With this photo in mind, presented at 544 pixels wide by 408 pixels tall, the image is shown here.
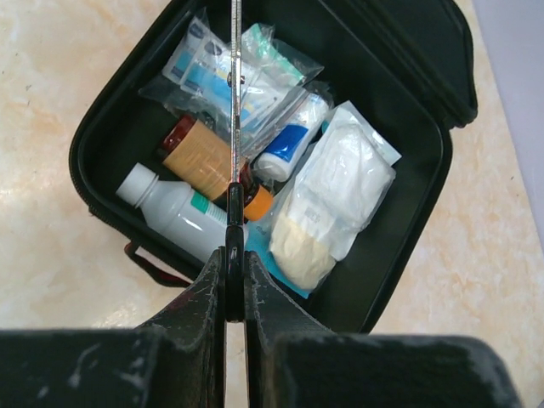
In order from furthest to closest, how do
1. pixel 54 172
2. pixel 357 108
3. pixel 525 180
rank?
pixel 525 180 > pixel 357 108 > pixel 54 172

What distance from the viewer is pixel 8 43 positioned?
0.831ft

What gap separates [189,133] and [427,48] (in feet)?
0.69

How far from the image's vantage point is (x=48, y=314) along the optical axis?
0.856ft

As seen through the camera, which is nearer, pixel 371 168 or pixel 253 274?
pixel 253 274

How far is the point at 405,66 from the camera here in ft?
1.00

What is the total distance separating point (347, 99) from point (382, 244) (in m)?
0.14

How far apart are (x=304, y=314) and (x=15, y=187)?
0.849 ft

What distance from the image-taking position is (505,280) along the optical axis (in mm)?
508

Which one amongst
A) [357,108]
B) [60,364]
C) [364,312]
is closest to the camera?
[60,364]

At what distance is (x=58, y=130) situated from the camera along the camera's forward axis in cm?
26.7

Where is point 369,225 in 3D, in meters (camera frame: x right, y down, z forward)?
(0.093, 0.021, 0.361)

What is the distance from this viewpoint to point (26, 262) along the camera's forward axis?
25.5cm

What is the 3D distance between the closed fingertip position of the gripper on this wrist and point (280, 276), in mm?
192

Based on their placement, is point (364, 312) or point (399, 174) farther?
point (399, 174)

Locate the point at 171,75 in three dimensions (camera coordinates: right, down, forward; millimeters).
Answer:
(-80, -101, 285)

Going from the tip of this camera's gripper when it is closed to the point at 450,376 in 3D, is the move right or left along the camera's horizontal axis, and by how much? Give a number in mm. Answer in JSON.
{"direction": "right", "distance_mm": 30}

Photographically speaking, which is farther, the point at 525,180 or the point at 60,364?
the point at 525,180

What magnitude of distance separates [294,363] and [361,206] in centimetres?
31.6

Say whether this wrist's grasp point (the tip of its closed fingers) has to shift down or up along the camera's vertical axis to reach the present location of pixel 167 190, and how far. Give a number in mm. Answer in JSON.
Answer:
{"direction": "up", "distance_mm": 31}

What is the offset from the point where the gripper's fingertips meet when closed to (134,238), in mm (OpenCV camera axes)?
(-74, 1, 82)

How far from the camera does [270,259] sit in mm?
324

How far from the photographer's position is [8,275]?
25.0cm

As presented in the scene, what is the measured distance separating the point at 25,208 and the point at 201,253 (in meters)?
0.13

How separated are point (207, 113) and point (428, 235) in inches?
11.86

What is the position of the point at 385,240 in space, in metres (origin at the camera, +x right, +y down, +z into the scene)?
(0.100, 0.033, 0.331)

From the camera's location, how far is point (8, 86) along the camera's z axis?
0.25 m
